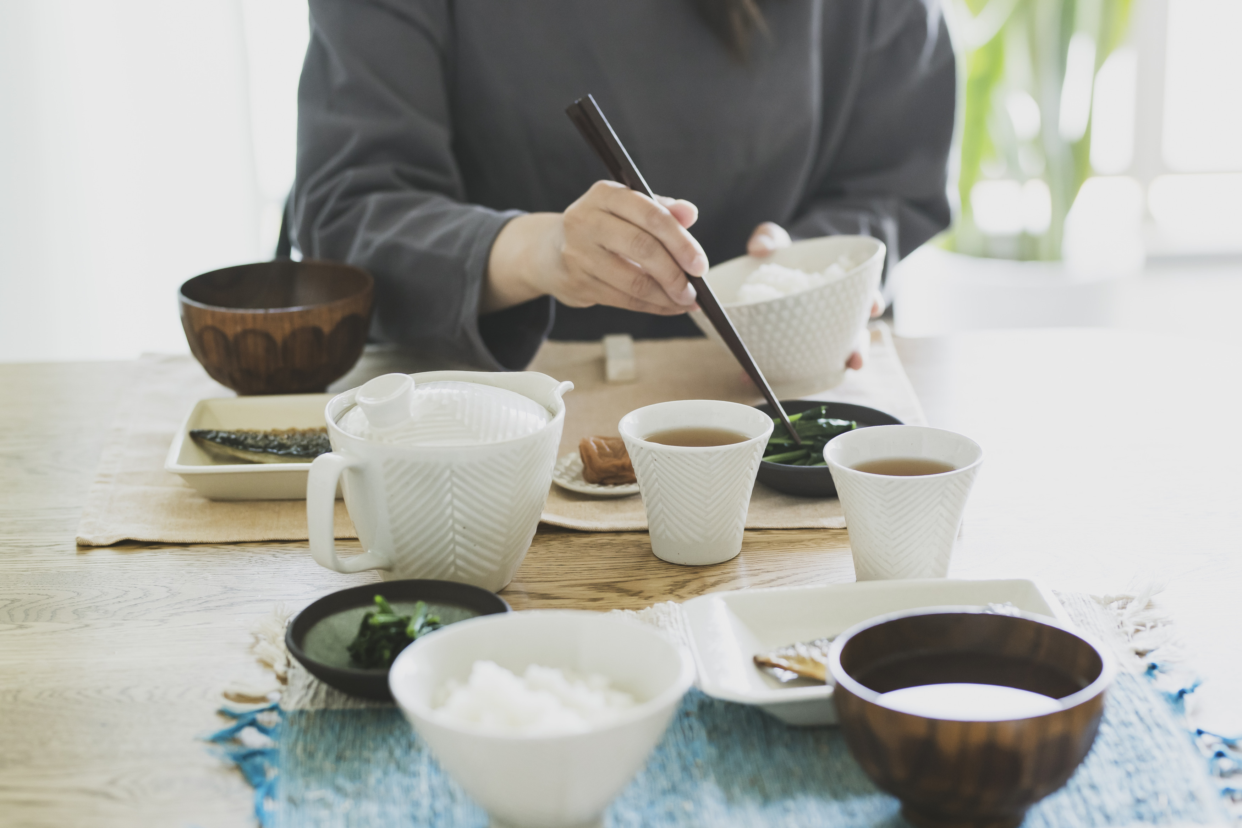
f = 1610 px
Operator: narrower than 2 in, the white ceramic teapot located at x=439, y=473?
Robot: No.
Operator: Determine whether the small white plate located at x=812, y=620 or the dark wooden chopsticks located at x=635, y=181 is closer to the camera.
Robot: That's the small white plate.
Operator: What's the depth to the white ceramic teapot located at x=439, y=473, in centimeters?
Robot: About 77.8 cm from the camera.
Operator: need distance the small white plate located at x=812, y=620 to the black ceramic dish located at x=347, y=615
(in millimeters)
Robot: Straight line: 222 mm.
